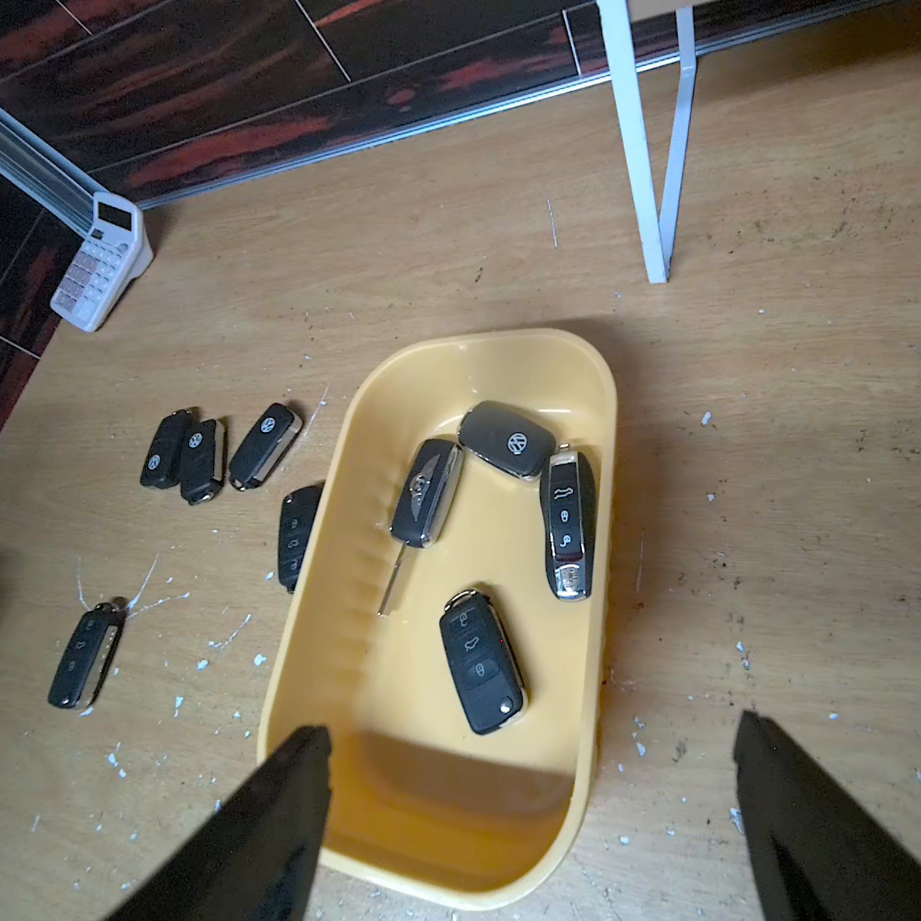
Q1. Tell me how far the end effector's fingertips are from the yellow box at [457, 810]. (Unit: cm)
A1. ~21.0 centimeters

Q2. Right or left: which way to slide the gripper toward the black plastic car key at [268, 439]?
A2. Left

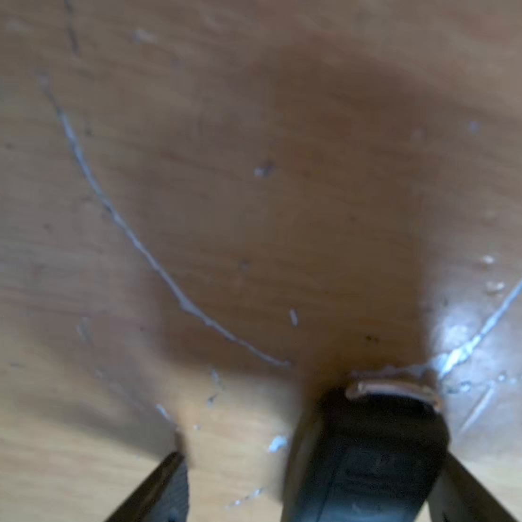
Q3. Tell me how far the end effector's fingertips are from the black car key. (Unit: cm)
A3. ~3.6 centimeters

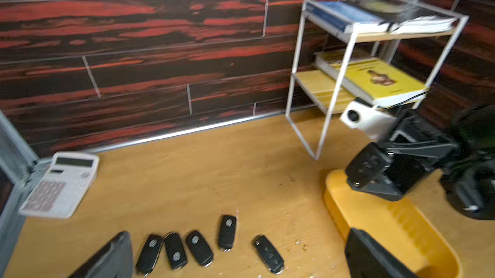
Q4. Tell me how far the end effector's fingertips are from the black car key at [269, 255]. (Unit: cm)
A4. ~40.1 centimeters

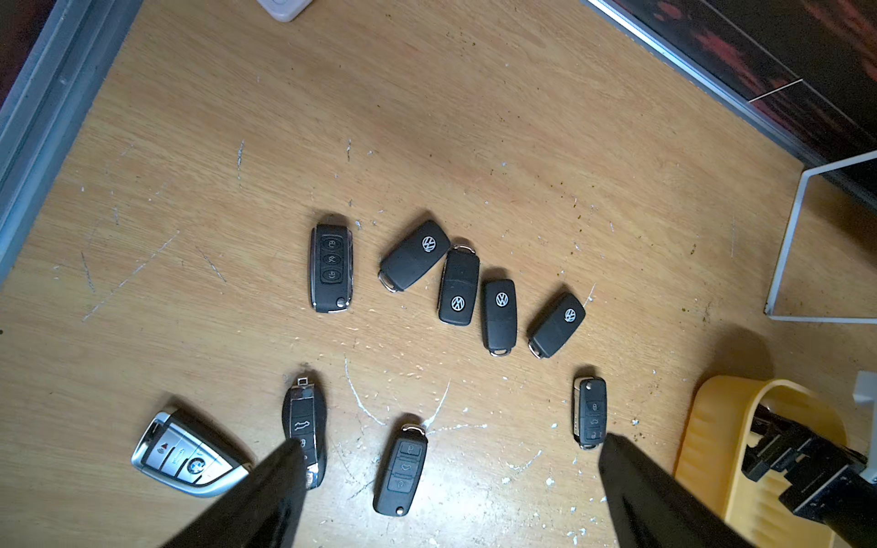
Q5. Tell me how far the end effector's fingertips are from the black car key at [418, 252]. (Unit: cm)
A5. ~19.1 centimeters

